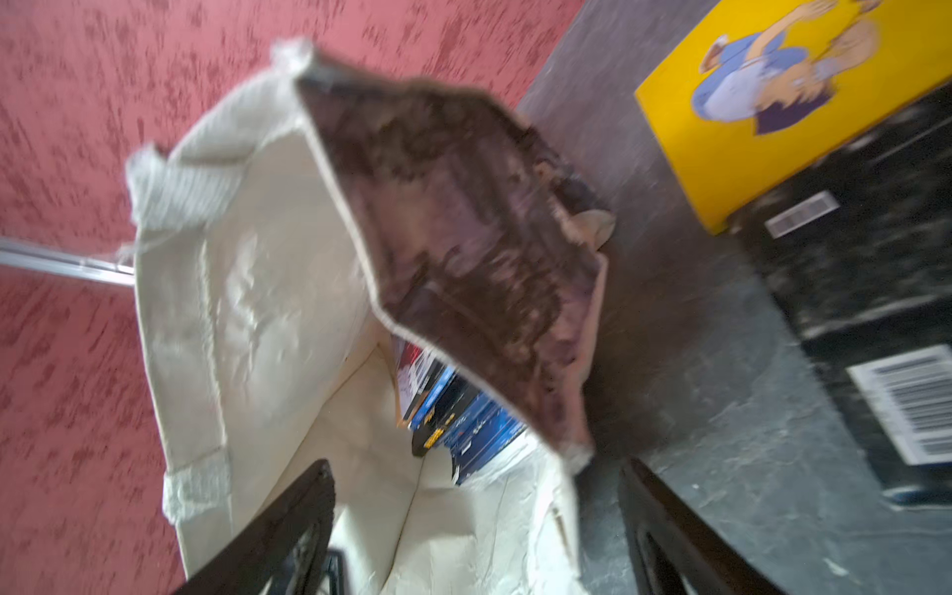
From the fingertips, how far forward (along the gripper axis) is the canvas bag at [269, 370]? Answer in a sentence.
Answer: The axial distance from the jaws to the canvas bag at [269, 370] is 120 millimetres.
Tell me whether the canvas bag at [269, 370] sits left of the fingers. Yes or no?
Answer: yes
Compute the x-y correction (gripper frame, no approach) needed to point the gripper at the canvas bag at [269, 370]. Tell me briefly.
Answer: You'd move 140 millimetres to the left and 60 millimetres down.
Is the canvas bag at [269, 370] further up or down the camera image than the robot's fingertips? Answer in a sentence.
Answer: In the camera image, the canvas bag at [269, 370] appears further up.
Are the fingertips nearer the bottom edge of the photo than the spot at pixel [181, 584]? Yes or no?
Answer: No.
